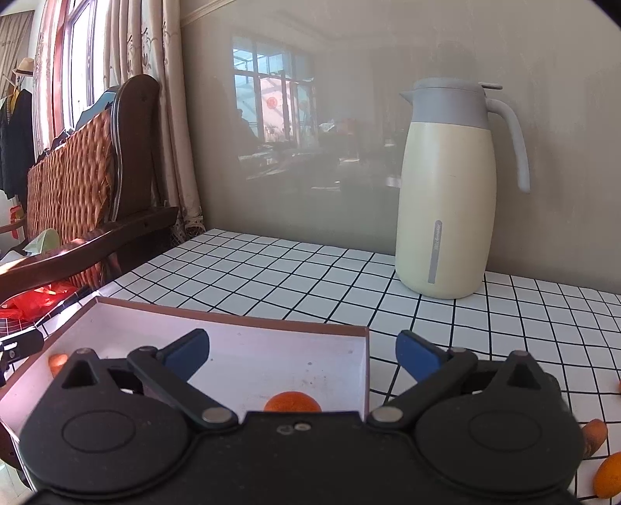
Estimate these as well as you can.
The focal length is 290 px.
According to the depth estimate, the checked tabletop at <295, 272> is forty-four centimetres from the camera.
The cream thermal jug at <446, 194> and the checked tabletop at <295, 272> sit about twenty-four centimetres from each other.
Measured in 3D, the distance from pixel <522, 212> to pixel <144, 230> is seventy-one centimetres.
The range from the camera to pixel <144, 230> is fifty-five centimetres.
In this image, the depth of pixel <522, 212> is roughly thirty-five centimetres.
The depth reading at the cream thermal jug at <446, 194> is twenty-nine centimetres.
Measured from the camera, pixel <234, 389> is twenty-three centimetres away.
